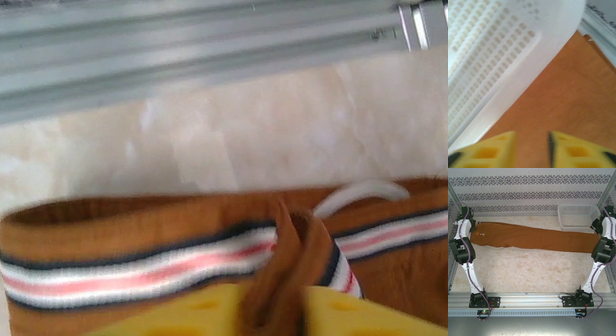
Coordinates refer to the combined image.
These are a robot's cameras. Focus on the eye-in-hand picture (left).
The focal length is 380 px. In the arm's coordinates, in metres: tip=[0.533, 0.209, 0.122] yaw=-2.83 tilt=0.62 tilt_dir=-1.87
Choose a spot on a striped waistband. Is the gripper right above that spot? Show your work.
Striped waistband: pixel (115, 269)
Spot straight below the gripper: (275, 303)
Gap right in the picture ≈ -0.037 m
Gap up in the picture ≈ 0.000 m
Picture right, in the arm's axes = (cos(yaw), sin(yaw)) = (cos(-2.83), sin(-2.83)) = (-0.952, -0.307)
Picture up, in the arm's axes = (-sin(yaw), cos(yaw)) = (0.307, -0.952)
Move = gap right × picture right + gap up × picture up = -0.037 × (-0.952, -0.307) + 0.000 × (0.307, -0.952) = (0.035, 0.011) m
Target = tip + move = (0.533, 0.209) + (0.035, 0.011) = (0.568, 0.220) m
Length of the move = √(0.035² + 0.011²) = 0.037 m
Lined up (within 0.02 m)? 0.037 ≥ 0.02, so no
